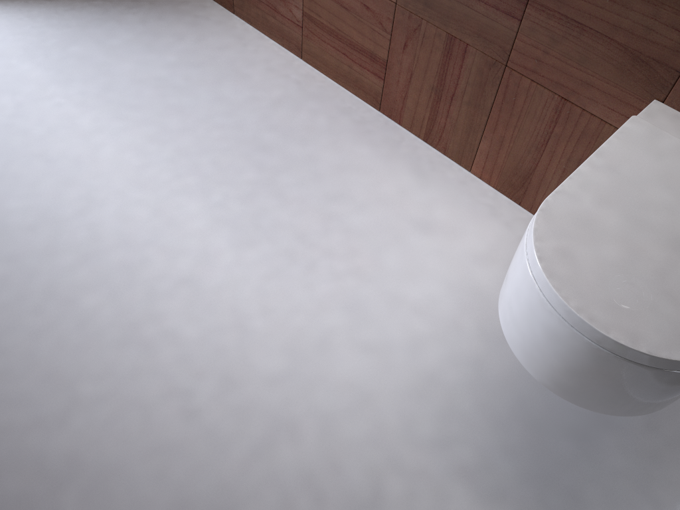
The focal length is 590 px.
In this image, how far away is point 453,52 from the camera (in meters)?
1.34

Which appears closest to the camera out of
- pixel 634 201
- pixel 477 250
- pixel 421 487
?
pixel 634 201

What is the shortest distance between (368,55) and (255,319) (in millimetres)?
780

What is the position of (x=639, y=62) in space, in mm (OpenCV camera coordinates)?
(539, -346, 1058)

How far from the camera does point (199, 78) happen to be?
167 centimetres

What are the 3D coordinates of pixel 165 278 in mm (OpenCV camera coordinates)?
(-371, 50, 1249)

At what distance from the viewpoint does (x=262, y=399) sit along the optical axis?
1.10m

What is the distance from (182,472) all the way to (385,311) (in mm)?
499

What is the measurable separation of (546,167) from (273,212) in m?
0.63

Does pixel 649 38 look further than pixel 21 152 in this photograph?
No

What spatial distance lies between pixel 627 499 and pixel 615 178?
57 centimetres

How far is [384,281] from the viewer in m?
1.29

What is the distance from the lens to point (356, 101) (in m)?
1.66

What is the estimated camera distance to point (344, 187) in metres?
1.45

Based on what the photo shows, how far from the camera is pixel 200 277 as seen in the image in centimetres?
126

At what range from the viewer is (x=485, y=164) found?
1.46 meters

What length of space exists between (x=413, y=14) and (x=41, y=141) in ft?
3.16

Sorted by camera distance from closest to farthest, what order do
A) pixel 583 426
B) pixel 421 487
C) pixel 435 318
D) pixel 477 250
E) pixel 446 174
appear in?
1. pixel 421 487
2. pixel 583 426
3. pixel 435 318
4. pixel 477 250
5. pixel 446 174

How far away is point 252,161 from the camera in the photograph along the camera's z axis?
4.87 feet

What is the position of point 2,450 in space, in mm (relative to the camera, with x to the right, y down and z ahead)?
(-578, 335, 1010)

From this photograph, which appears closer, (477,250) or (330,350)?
(330,350)

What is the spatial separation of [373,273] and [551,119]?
50 cm

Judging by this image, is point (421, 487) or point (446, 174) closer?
point (421, 487)
